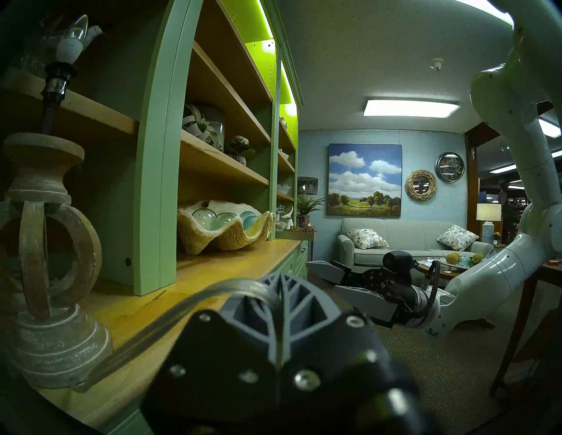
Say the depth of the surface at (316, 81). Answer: About 235.9 centimeters.
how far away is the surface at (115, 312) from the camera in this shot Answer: Its depth is about 28.4 centimeters.
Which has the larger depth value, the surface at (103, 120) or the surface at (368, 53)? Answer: The farther one is the surface at (368, 53).
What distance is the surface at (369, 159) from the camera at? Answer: Its depth is about 347.6 centimeters.
